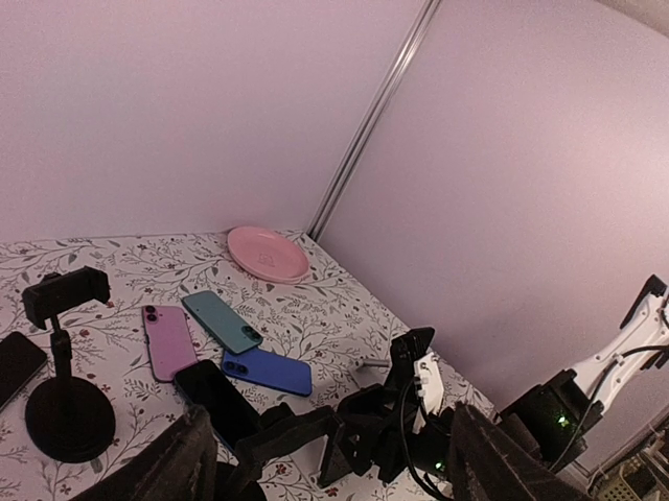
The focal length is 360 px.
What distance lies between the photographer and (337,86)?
78.5 cm

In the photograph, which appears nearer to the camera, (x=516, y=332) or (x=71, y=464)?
(x=71, y=464)

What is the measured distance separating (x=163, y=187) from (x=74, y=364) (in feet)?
1.259

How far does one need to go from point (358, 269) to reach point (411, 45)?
631 millimetres

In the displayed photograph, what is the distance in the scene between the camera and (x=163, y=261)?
63.0 cm

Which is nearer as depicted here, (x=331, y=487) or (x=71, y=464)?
(x=71, y=464)

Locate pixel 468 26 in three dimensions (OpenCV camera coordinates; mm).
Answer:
(344, -549, 732)

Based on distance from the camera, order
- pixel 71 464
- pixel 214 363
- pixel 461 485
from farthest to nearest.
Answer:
pixel 214 363, pixel 71 464, pixel 461 485

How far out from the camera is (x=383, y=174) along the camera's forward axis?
920 mm

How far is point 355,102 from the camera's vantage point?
0.863m

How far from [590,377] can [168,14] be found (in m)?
0.729

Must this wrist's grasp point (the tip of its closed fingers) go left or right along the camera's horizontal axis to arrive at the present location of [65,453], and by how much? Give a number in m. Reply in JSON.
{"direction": "left", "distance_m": 0.282}

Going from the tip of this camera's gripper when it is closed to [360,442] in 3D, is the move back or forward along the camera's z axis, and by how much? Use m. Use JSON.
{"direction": "forward", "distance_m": 0.210}

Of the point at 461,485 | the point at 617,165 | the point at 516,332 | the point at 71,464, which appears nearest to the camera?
the point at 461,485

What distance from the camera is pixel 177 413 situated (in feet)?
1.284

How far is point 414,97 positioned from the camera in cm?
84.6

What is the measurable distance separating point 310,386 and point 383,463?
10.12 inches

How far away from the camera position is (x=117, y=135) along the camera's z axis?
1.666 ft

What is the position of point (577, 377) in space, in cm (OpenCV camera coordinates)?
(24.1, 12.9, 27.5)

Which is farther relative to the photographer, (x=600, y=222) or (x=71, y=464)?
(x=600, y=222)

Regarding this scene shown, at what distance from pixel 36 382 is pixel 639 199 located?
1.041 metres

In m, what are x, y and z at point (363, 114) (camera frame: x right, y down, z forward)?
(0.086, -0.351, 0.906)

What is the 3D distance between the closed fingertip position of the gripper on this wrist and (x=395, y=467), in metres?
0.264

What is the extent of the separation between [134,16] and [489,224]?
798mm

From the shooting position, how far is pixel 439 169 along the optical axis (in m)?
0.820

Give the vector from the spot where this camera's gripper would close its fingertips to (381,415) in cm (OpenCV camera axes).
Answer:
(5.9, 15.1, 29.6)

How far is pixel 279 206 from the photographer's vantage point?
908mm
